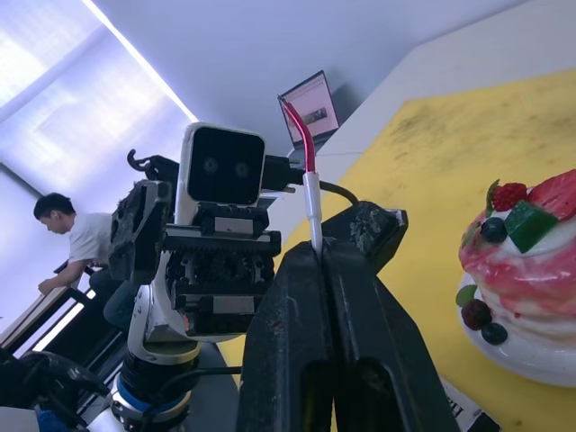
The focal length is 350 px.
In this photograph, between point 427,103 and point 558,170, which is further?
point 427,103

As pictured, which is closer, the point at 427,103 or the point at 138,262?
the point at 138,262

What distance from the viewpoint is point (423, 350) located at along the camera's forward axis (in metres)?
0.062

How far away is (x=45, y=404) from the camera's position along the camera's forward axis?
0.877 feet

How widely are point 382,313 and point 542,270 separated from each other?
0.151 metres

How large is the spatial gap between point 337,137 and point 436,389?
0.742 m

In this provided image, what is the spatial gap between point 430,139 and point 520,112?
0.111m

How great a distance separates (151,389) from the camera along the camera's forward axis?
28.4 cm

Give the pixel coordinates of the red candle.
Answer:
(305, 162)

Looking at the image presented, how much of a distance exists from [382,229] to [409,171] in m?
0.352

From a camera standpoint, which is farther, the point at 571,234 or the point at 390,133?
the point at 390,133

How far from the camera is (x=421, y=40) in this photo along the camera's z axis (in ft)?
2.710

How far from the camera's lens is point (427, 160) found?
433 mm

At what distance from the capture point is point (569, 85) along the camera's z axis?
1.161 ft

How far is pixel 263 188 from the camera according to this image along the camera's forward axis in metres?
0.208

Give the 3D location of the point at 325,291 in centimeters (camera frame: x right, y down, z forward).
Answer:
(0.8, 1.6, 7.4)

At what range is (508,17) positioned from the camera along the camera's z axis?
0.609 meters

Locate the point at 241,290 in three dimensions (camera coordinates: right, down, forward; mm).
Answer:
(-20, 34, 154)
